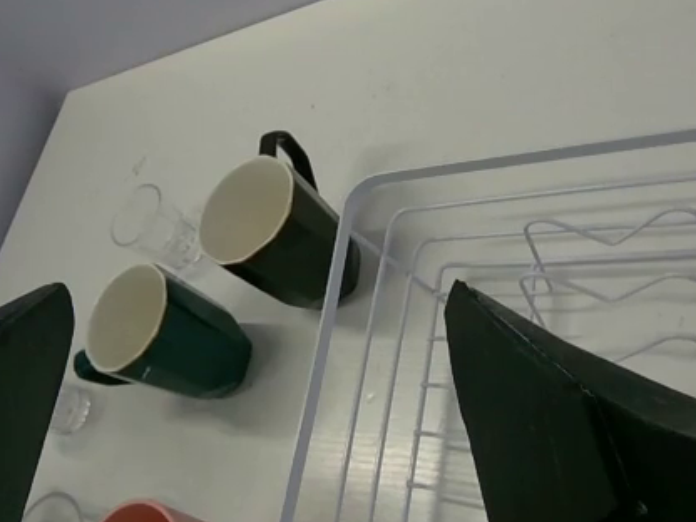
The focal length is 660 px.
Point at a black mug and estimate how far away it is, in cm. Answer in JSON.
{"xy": [268, 226], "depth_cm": 42.7}
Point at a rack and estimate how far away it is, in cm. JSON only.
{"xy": [651, 248], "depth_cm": 38.5}
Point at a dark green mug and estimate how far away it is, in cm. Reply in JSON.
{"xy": [156, 332], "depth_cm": 44.4}
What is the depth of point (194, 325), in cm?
47.1
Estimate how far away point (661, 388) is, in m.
0.089
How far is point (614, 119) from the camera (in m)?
0.436
